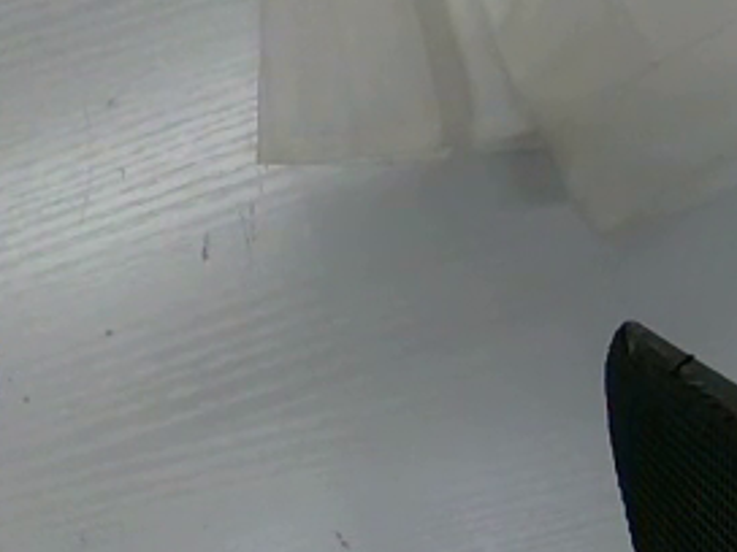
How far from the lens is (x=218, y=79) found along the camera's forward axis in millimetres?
320

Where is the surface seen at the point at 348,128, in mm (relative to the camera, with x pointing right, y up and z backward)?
(-6, 45, -321)

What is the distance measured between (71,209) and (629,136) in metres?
0.17

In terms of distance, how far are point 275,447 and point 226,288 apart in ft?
0.17

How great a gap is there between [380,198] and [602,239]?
6.8cm

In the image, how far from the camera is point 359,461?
0.34m

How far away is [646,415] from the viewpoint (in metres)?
0.13

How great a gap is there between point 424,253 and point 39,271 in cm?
12.1

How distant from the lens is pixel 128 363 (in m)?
0.34

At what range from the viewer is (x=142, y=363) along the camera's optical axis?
0.34 meters

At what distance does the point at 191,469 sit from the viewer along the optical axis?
0.34 metres

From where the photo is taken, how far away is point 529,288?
0.33 m

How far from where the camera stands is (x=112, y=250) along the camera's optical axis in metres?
0.33

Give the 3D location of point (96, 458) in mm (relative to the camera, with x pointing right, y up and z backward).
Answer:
(-88, -58, -342)

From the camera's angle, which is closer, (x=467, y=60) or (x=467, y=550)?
(x=467, y=60)

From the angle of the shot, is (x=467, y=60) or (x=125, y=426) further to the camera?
(x=125, y=426)

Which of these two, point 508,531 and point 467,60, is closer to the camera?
point 467,60

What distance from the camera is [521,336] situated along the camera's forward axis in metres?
0.33

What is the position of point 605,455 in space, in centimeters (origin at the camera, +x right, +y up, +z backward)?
(7.3, -5.5, -33.4)

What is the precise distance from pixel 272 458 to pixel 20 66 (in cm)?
14.6

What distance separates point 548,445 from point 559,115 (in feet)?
0.33
